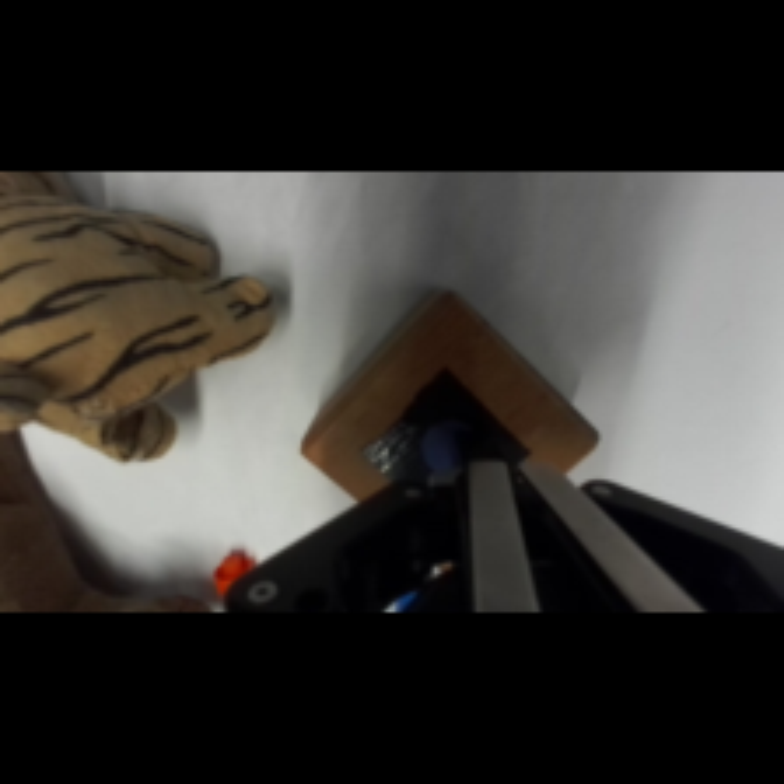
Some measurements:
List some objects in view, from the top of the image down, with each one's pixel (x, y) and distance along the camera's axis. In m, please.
- tiger plush toy: [103, 313], 0.127 m
- brown wooden box: [446, 334], 0.156 m
- red-orange object: [239, 565], 0.220 m
- brown plush toy: [36, 572], 0.192 m

